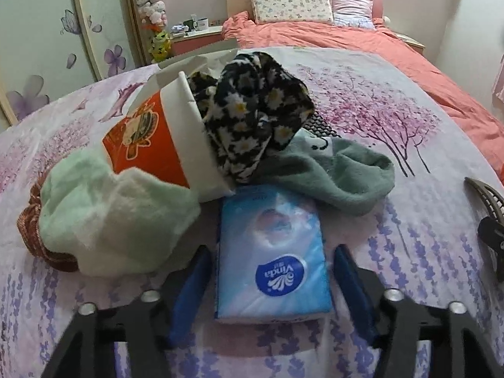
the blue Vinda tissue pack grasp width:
2.0 inches
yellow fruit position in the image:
yellow fruit not visible
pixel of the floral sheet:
(x=408, y=212)
